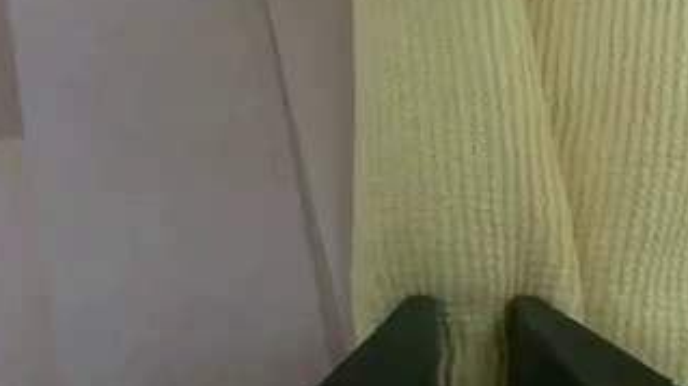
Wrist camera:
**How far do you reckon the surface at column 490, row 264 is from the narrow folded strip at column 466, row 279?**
0.4 cm.

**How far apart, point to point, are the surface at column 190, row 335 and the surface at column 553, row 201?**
5.7 cm.

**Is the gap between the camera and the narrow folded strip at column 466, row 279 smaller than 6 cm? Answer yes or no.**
No.

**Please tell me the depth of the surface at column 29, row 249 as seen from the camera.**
10.3 cm.

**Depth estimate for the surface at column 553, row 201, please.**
10.4 cm.

